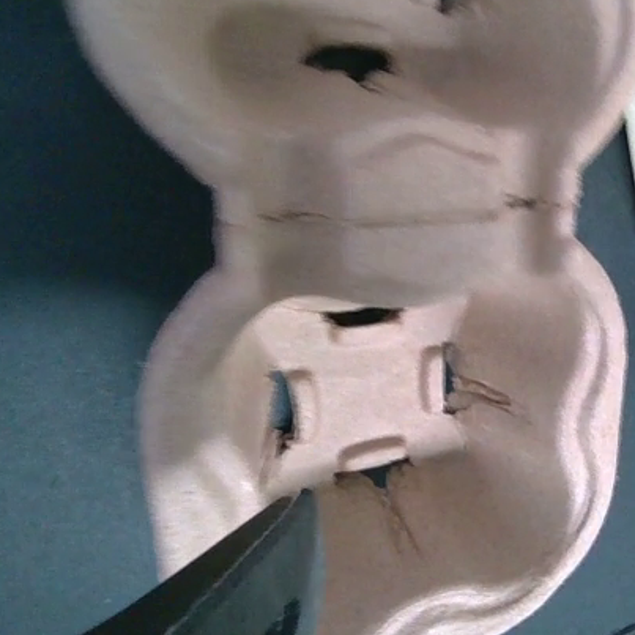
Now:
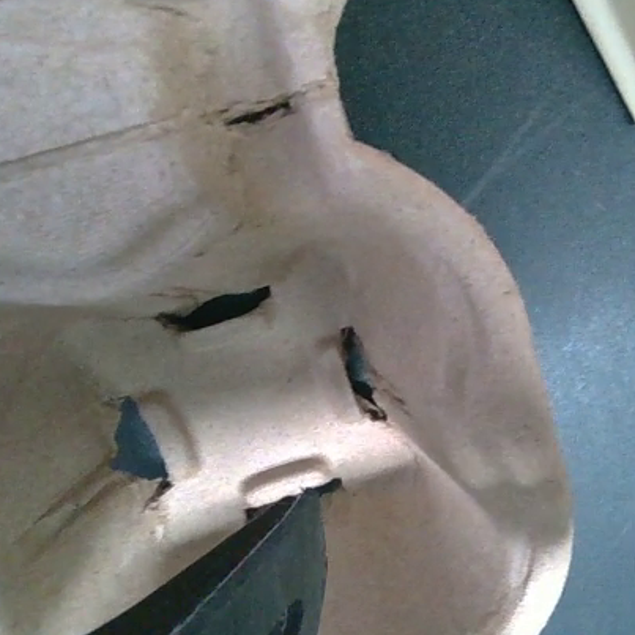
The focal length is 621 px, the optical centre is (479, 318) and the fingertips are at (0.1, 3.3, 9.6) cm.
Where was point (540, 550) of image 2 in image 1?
[594, 508]
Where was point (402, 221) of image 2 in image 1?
[587, 290]
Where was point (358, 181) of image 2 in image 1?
[574, 263]
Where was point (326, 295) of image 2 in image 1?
[447, 317]
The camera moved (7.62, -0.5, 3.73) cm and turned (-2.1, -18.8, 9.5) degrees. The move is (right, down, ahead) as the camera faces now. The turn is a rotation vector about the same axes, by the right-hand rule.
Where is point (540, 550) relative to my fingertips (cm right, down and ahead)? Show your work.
Match in image 1: (594, 508)
Lens distortion: small
Corrected for the turn = (594, 508) rotated by (2.1, 18.8, -9.5) degrees = (858, 465)
Disparity in x = 858 − 540 = 318 px
Pixels from centre = 858 − 479 = 379 px
Depth = (focal length × move right − pixels from centre × move ahead) / disparity = (621 × 7.62 − 379 × 3.73) / 318 = (4732.02 − 1413.67) / 318 = 3318.35 / 318 = 10.4 cm
Right of the camera = (x − centre x) × depth / focal length = (540 − 479) × 10.4 / 621 = 1.0 cm
Down from the camera = (y − centre y) × depth / focal length = (550 − 318) × 10.4 / 621 = 3.9 cm
Offset = (right, down, depth) − fingertips = (1.0, 3.9, 10.4) − (0.1, 3.3, 9.6) = (0.9, 0.6, 0.8) cm
Is that point where the fingertips would close? maybe
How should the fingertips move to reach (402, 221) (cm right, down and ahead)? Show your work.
Match in image 1: (587, 290)
Lens distortion: small
Corrected for the turn = (587, 290) rotated by (2.1, 18.8, -9.5) degrees = (809, 224)
Disparity in x = 809 − 402 = 407 px
Pixels from centre = 809 − 479 = 330 px
Depth = (focal length × move right − pixels from centre × move ahead) / disparity = (621 × 7.62 − 330 × 3.73) / 407 = (4732.02 − 1230.9) / 407 = 3501.12 / 407 = 8.6 cm
Right of the camera = (x − centre x) × depth / focal length = (402 − 479) × 8.6 / 621 = -1.1 cm
Down from the camera = (y − centre y) × depth / focal length = (221 − 318) × 8.6 / 621 = -1.3 cm
Offset = (right, down, depth) − fingertips = (-1.1, -1.3, 8.6) − (0.1, 3.3, 9.6) = (-1.2, -4.6, -1.0) cm
Is that point where the fingertips would close? no
